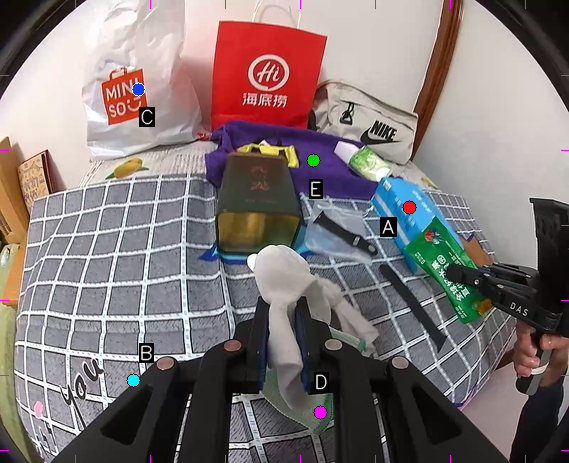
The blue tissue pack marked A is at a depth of 269 millimetres.
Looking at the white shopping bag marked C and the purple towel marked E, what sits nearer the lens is the white shopping bag.
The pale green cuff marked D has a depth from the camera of 87 millimetres.
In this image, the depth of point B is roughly 122 millimetres.
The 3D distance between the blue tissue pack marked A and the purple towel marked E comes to 215 millimetres.
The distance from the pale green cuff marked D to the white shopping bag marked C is 446 millimetres.
